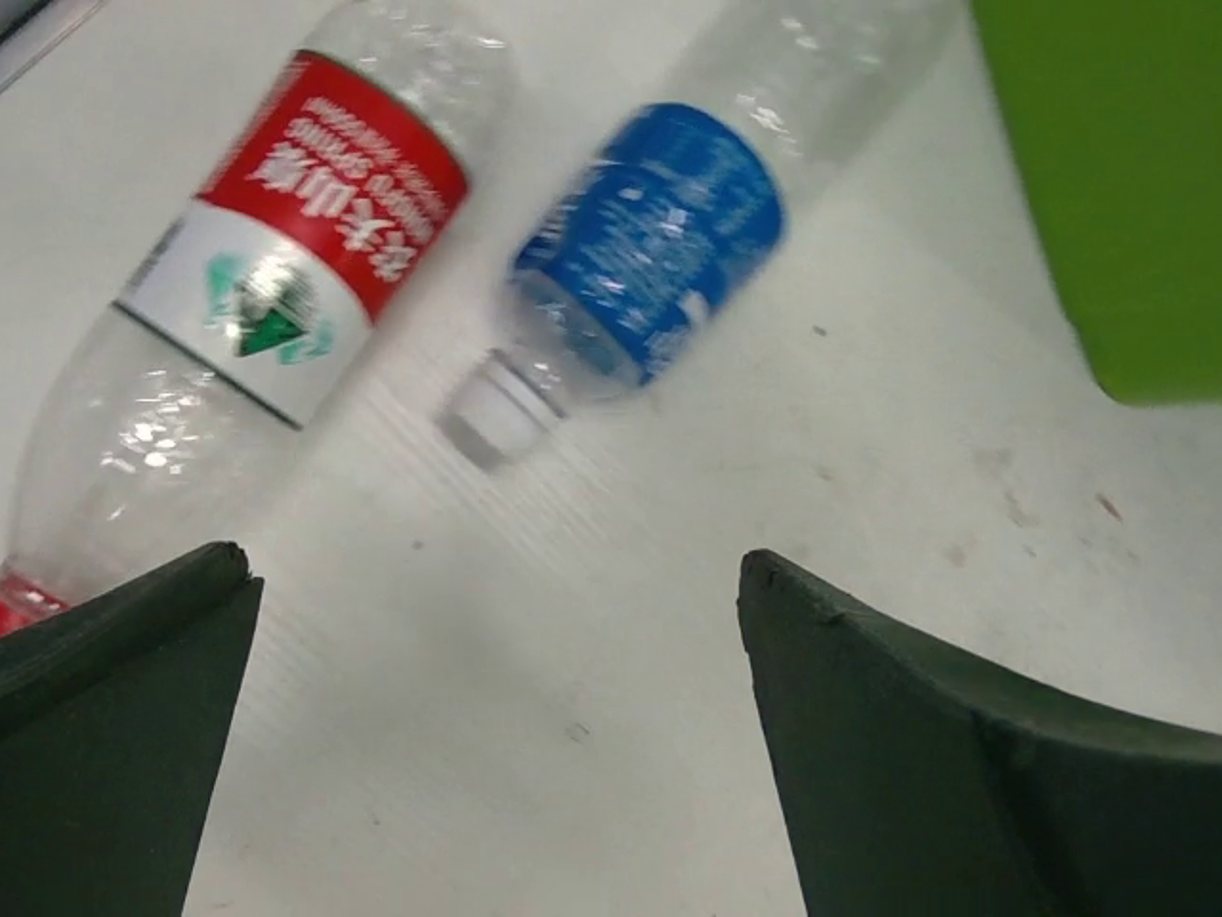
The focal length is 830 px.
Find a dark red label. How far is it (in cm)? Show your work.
Pixel: (342, 172)
Edges: (255, 118), (430, 244)
Span in the image = √((430 - 255)² + (244 - 118)²) = 216 px
Real span ≈ 5.8 cm
Distance from the camera = focal length · real span / span in the image = 830 · 5.8 / 216 = 22.3 cm
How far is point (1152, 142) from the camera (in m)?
0.27
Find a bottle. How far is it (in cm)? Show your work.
Pixel: (207, 363)
Edges: (133, 273), (318, 403)
Span in the image = √((318 - 133)² + (403 - 273)²) = 226 px
Real span ≈ 5.9 cm
Distance from the camera = focal length · real span / span in the image = 830 · 5.9 / 226 = 21.7 cm
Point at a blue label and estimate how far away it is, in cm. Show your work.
Pixel: (652, 243)
Edges: (592, 314), (740, 137)
Span in the image = √((740 - 592)² + (314 - 137)²) = 231 px
Real span ≈ 6.8 cm
Distance from the camera = focal length · real span / span in the image = 830 · 6.8 / 231 = 24.4 cm
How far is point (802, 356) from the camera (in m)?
0.31
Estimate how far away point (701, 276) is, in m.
0.24
